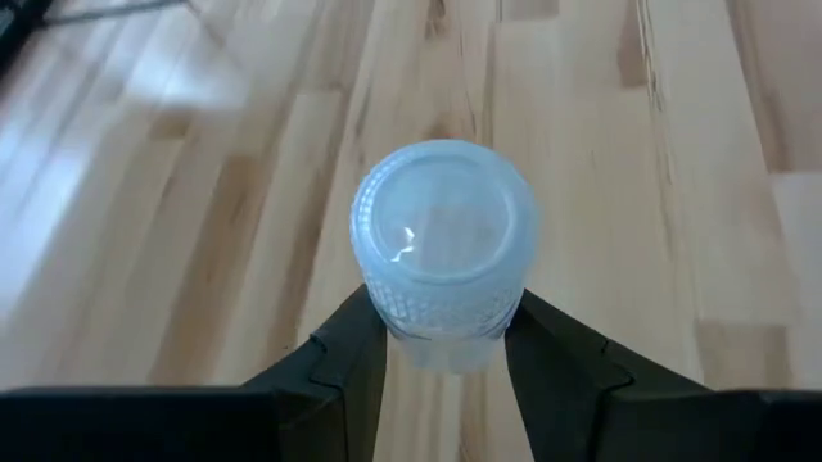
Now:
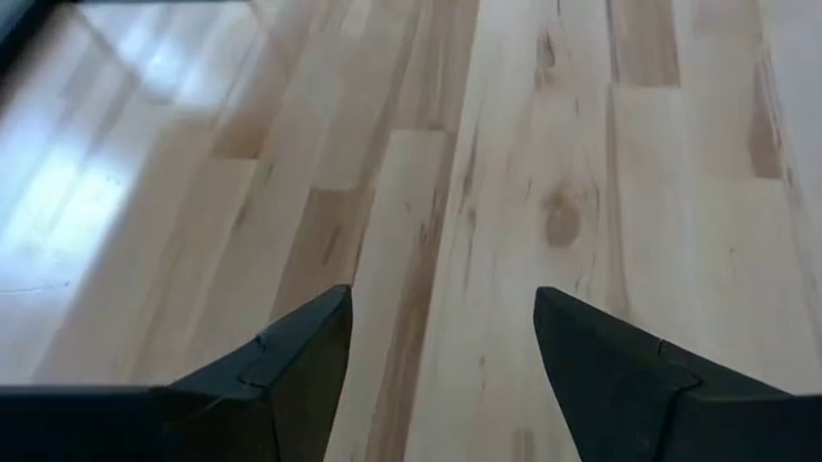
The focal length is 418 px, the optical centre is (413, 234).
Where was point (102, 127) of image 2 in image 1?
[59, 131]
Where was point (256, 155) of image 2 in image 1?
[183, 134]
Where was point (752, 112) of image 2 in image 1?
[623, 28]
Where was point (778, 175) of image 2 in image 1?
[643, 82]
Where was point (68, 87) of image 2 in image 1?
[36, 100]
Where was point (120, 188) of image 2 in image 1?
[71, 181]
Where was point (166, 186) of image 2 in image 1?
[109, 171]
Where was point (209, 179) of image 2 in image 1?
[145, 159]
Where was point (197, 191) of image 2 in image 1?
[133, 171]
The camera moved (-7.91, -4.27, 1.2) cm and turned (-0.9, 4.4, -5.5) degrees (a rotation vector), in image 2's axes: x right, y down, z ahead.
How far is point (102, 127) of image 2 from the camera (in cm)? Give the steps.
Match in image 1: (59, 131)
Lens distortion: small
With the camera's turn undone = (59, 131) rotated by (0.9, -4.4, 5.5) degrees = (11, 79)
Shift in x = 11 − 102 = -91 px
Pixels from centre = 11 − 413 = -402 px
Depth = (focal length × move right − pixels from centre × move ahead) / shift = (418 × (-7.91) − (-402) × 1.2) / (-91) = (-3306.38 − (-482.4)) / (-91) = -2823.98 / (-91) = 31.0 cm
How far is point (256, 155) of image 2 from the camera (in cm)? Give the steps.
Match in image 1: (183, 134)
Lens distortion: small
With the camera's turn undone = (183, 134) rotated by (0.9, -4.4, 5.5) degrees = (150, 98)
Shift in x = 150 − 256 = -106 px
Pixels from centre = 150 − 413 = -263 px
Depth = (focal length × move right − pixels from centre × move ahead) / shift = (418 × (-7.91) − (-263) × 1.2) / (-106) = (-3306.38 − (-315.6)) / (-106) = -2990.78 / (-106) = 28.2 cm
